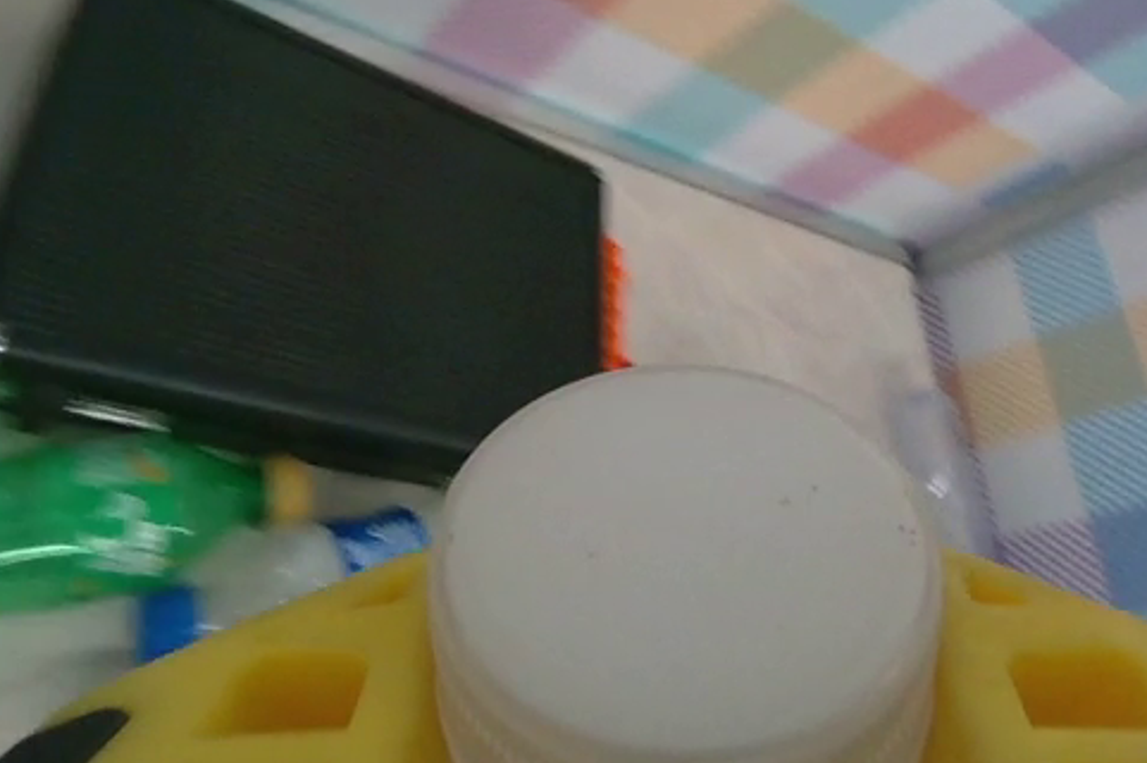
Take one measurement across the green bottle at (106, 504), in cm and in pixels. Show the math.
True size ~ 6.0 cm
Opposite edges: (94, 435), (123, 592)
Size in pixels = sqrt((123 - 94)**2 + (592 - 435)**2) = 160 px
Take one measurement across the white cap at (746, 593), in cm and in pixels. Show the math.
True size ~ 3.6 cm
Opposite edges: (430, 593), (938, 593)
Size in pixels = 938 - 430 = 508 px
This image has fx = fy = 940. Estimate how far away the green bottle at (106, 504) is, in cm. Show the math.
Depth = focal length * true size / size in pixels = 940 * 6.0 / 160 = 35.2 cm
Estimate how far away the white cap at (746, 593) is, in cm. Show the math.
Depth = focal length * true size / size in pixels = 940 * 3.6 / 508 = 6.7 cm
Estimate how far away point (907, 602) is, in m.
0.07
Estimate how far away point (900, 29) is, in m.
0.68
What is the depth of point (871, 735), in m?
0.06
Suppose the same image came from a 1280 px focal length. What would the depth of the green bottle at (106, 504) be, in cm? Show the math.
Depth = focal length * true size / size in pixels = 1280 * 6.0 / 160 = 48.0 cm
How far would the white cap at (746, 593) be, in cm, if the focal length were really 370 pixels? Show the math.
Depth = focal length * true size / size in pixels = 370 * 3.6 / 508 = 2.6 cm
